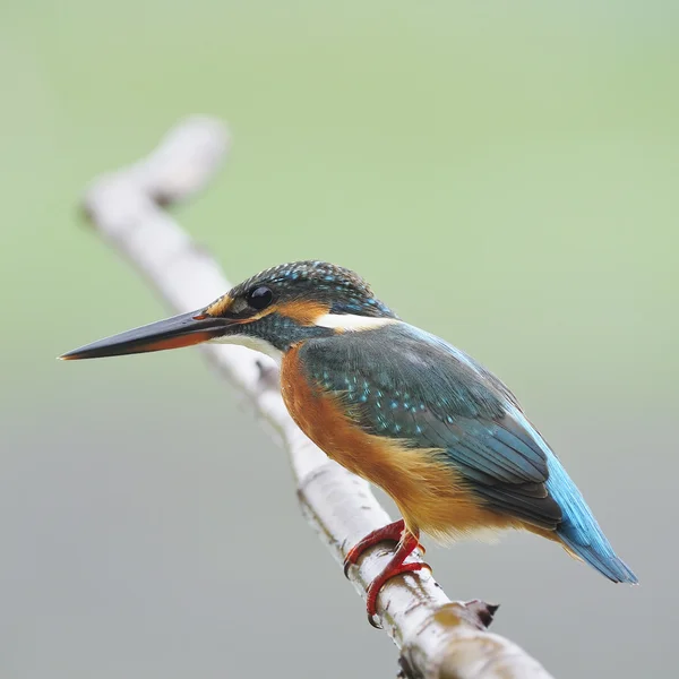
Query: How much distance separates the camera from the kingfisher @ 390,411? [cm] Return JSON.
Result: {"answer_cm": 40.9}
